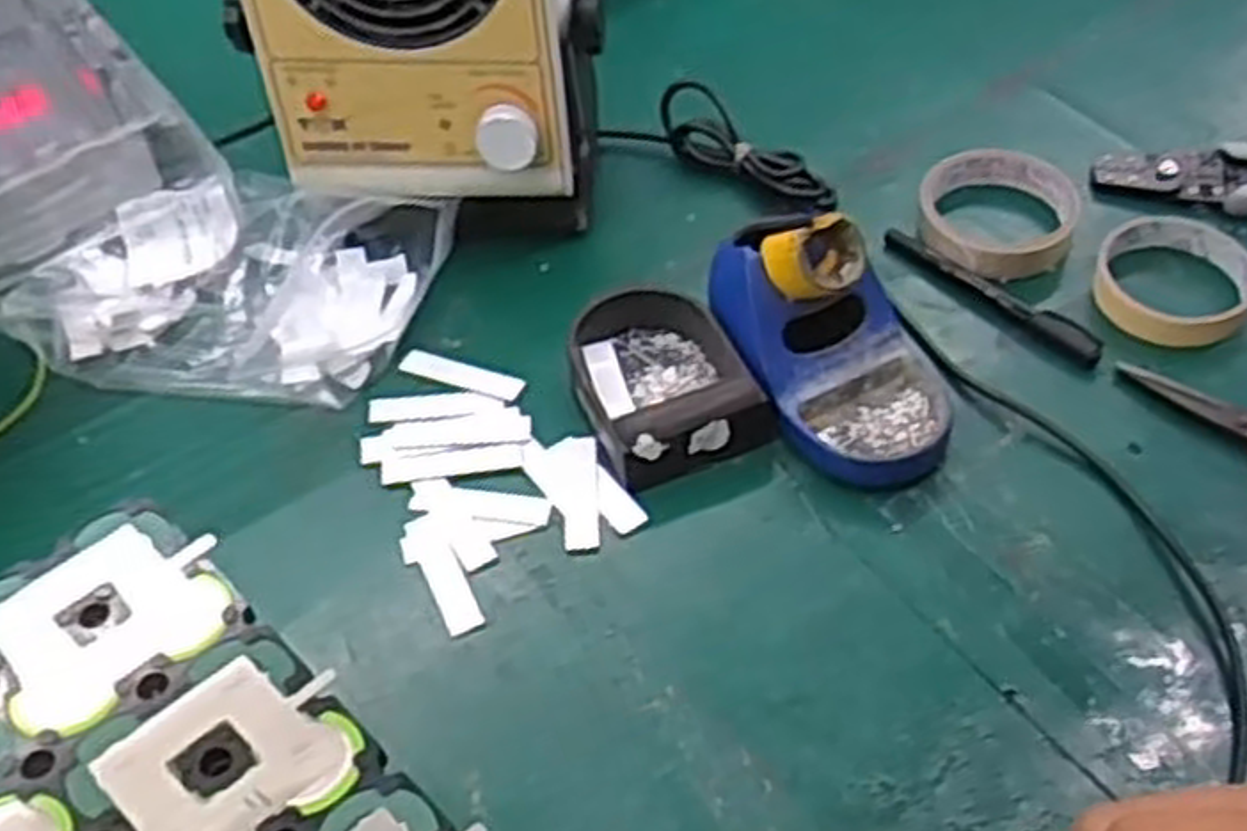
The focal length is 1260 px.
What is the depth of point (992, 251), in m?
0.682
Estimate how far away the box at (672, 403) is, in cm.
61.3
